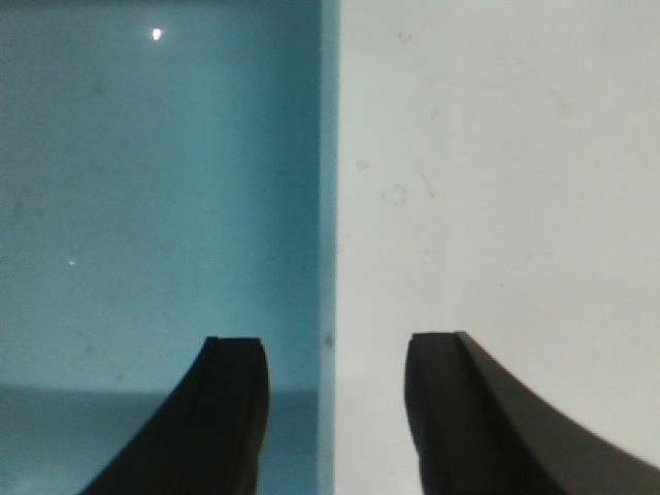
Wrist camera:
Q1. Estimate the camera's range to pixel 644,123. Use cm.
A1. 20.4 cm

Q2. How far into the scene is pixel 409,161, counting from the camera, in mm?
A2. 210 mm

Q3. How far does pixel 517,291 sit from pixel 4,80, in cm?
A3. 22.9 cm

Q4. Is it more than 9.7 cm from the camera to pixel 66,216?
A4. Yep

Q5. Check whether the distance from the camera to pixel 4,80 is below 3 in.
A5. Nope

